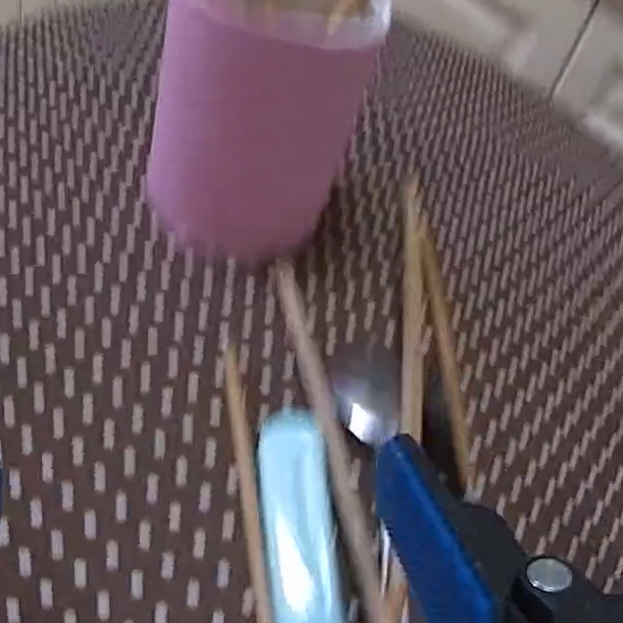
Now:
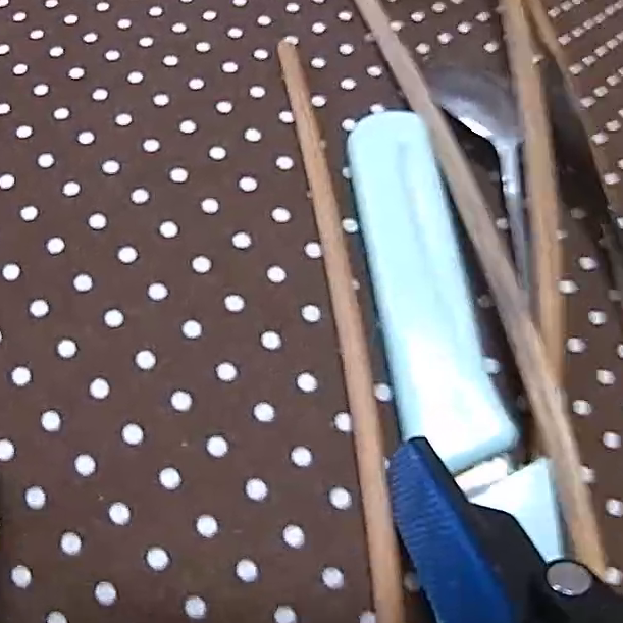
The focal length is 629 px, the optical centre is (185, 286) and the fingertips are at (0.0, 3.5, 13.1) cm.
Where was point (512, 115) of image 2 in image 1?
[394, 417]
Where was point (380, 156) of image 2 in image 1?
[282, 466]
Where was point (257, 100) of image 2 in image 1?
[192, 404]
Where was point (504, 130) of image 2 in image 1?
[384, 432]
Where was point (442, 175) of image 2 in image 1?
[328, 480]
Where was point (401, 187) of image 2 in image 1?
[295, 492]
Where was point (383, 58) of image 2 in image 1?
[296, 366]
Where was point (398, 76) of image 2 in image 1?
[305, 387]
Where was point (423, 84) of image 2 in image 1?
[324, 396]
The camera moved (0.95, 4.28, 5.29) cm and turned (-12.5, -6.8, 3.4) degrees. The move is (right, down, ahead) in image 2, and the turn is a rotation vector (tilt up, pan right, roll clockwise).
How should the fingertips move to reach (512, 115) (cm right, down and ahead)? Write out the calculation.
Match in image 1: (394, 417)
Lens distortion: too large to triangulate
Depth ≈ 15.1 cm
Right of the camera ≈ 9.0 cm
Down from the camera ≈ -4.7 cm
Offset = (right, down, depth) - fingertips = (9.0, -4.7, 15.1) - (0.0, 3.5, 13.1) = (9.0, -8.2, 2.0) cm
Between the fingers? no
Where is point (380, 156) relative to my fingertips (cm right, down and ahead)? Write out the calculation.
Match in image 1: (282, 466)
Lens distortion: too large to triangulate
Depth ≈ 14.5 cm
Right of the camera ≈ 4.7 cm
Down from the camera ≈ -3.1 cm
Offset = (right, down, depth) - fingertips = (4.7, -3.1, 14.5) - (0.0, 3.5, 13.1) = (4.7, -6.6, 1.4) cm
Between the fingers? no
